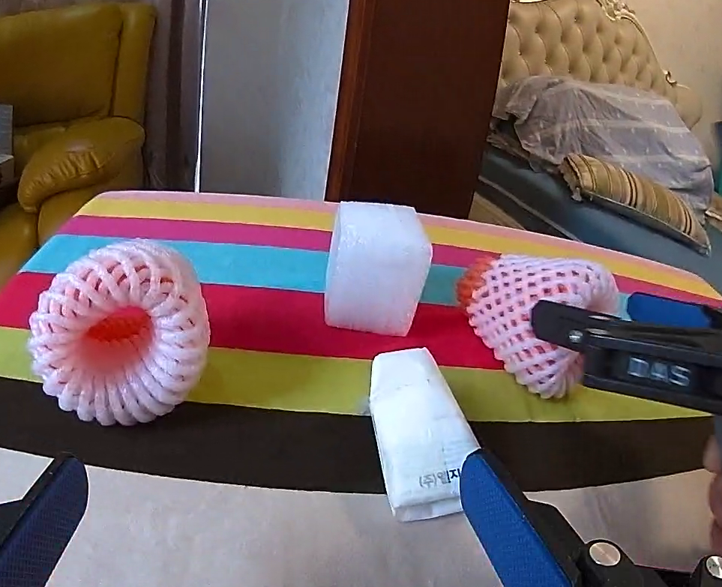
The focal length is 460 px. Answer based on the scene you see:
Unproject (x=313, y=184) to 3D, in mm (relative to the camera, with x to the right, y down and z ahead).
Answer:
(-94, -231, 953)

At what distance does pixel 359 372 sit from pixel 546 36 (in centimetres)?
220.2

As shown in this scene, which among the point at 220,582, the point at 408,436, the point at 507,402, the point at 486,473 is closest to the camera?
the point at 486,473

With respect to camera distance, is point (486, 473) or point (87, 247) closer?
point (486, 473)

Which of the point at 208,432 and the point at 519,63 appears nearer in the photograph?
the point at 208,432

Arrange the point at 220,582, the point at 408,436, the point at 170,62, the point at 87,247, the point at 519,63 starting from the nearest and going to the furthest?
the point at 220,582 < the point at 408,436 < the point at 87,247 < the point at 170,62 < the point at 519,63

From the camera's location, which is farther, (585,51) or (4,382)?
(585,51)

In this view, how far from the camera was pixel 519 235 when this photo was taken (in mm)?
480

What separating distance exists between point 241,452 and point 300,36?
1139mm

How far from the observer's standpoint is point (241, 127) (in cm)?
144.7

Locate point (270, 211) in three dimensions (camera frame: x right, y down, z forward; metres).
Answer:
(-0.081, -0.075, 0.409)

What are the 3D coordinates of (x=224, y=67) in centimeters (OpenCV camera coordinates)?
(-41.2, -75.1, 133.7)

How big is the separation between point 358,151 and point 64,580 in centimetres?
71.9

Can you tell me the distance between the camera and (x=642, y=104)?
1.67 metres

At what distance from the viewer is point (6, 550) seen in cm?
5.5

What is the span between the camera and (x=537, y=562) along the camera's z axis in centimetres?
7.5

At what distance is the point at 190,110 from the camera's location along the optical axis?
1472 millimetres

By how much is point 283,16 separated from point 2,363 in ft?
4.62

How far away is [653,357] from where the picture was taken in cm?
14.2

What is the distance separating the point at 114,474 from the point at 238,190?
149.3 cm

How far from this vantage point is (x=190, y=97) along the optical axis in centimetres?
145.3

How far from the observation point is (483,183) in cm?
174.4

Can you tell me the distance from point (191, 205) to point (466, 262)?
252mm
